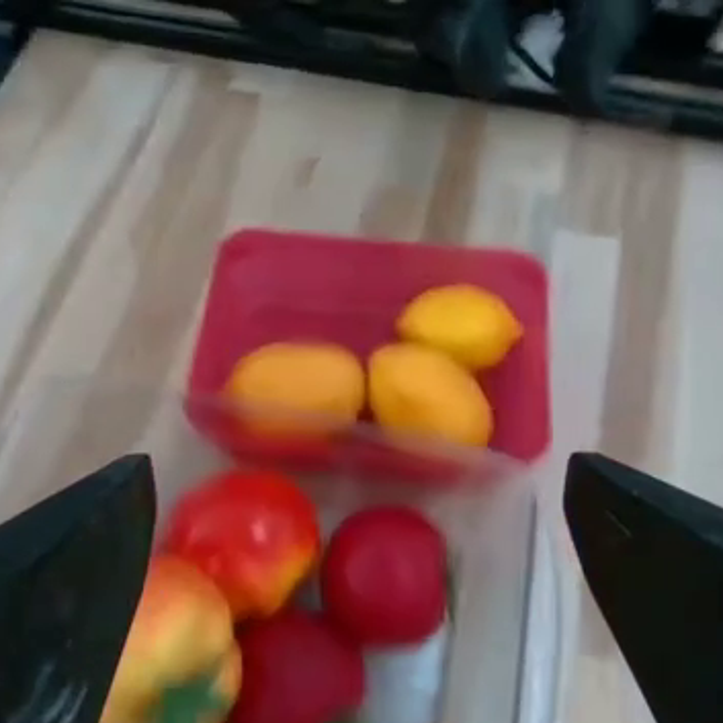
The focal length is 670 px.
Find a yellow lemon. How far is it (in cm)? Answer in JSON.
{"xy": [457, 318], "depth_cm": 37.2}
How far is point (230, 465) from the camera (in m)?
0.393
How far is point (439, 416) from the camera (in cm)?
33.5
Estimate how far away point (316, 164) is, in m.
0.491
